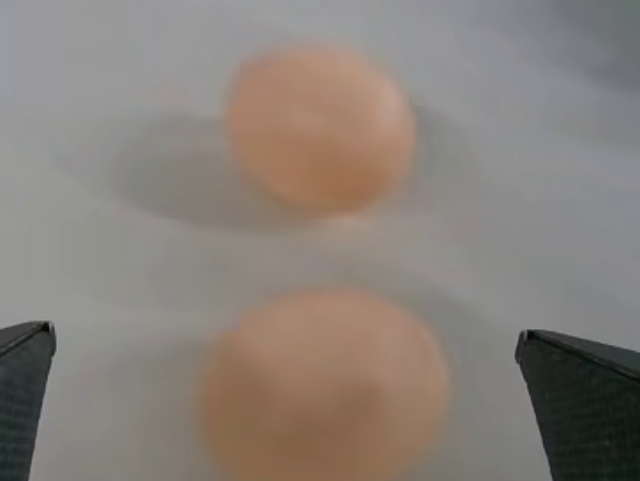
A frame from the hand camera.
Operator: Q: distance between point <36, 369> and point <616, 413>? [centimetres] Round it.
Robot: 7cm
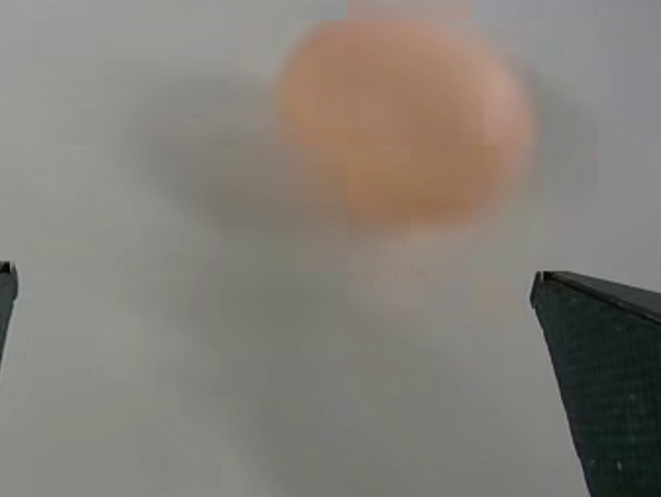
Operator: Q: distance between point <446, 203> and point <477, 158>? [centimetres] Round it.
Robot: 1cm
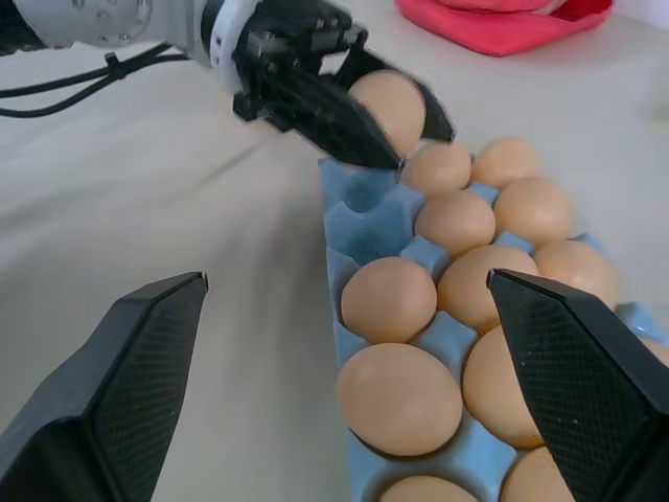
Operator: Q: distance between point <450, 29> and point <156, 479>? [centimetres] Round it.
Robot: 55cm
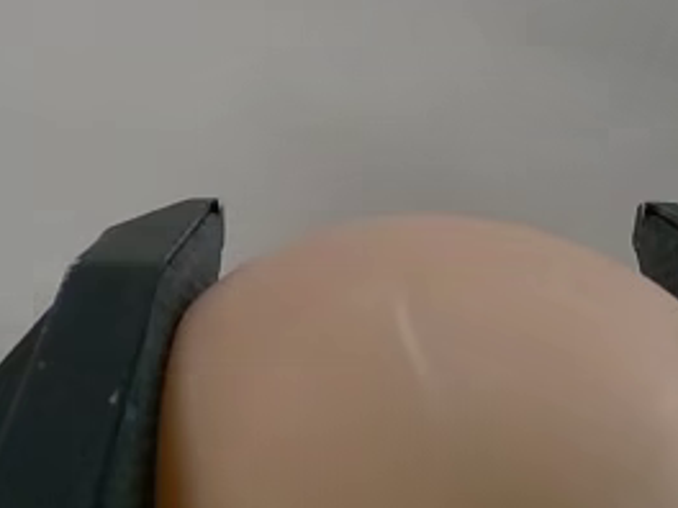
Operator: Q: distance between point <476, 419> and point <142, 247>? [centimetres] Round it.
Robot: 3cm
